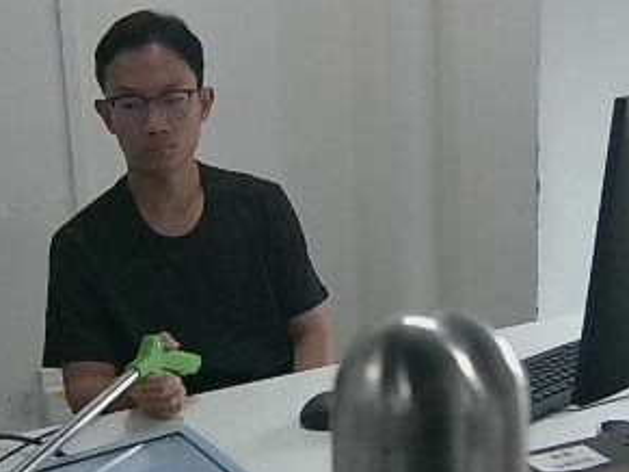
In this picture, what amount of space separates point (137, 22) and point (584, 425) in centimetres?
99.4

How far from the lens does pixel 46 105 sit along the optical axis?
103.75 inches

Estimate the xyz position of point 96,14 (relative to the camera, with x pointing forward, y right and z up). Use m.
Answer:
(2.648, -0.566, 0.577)

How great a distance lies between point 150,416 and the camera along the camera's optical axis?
141.7cm

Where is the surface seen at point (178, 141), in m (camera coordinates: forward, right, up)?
(1.730, -0.232, 0.161)

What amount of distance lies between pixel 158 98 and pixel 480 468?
1.64m

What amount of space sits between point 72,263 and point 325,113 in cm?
134.3

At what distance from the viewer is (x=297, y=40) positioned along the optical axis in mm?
2890

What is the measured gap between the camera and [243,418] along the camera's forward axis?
1.41 meters

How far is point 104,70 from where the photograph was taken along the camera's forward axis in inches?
68.46

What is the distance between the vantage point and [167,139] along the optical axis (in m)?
1.72

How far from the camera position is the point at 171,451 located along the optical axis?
1.26 m

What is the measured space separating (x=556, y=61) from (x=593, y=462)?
5.100ft

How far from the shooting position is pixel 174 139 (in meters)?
1.72

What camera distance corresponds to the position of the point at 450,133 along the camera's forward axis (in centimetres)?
269.7

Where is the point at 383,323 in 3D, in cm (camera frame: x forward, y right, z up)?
(11.6, 0.8, -1.0)
